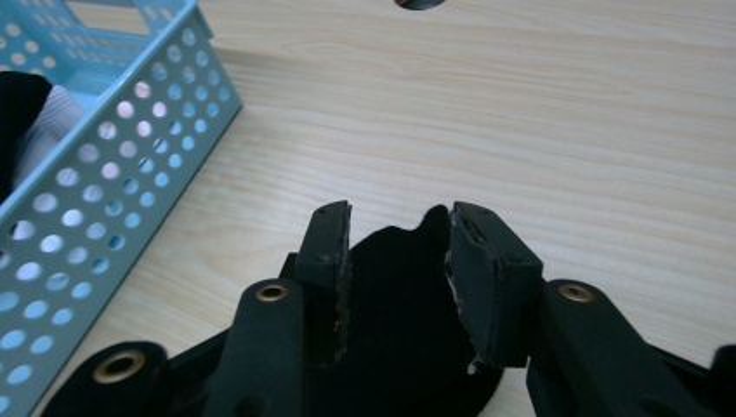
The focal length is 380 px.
> Could you check if the sock at x=396, y=294 is closer to the camera than 0.087 m?
1) No
2) Yes
1
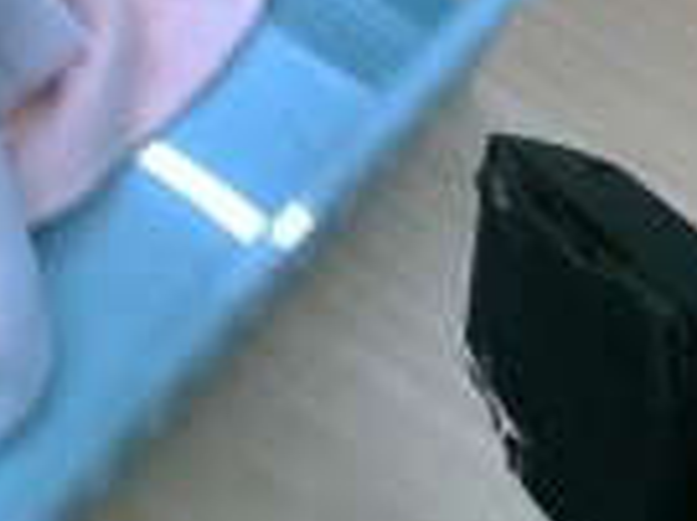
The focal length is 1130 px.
> Could you check if the pink sock at x=147, y=7 is closer to the camera than 0.2 m?
1) Yes
2) No
2
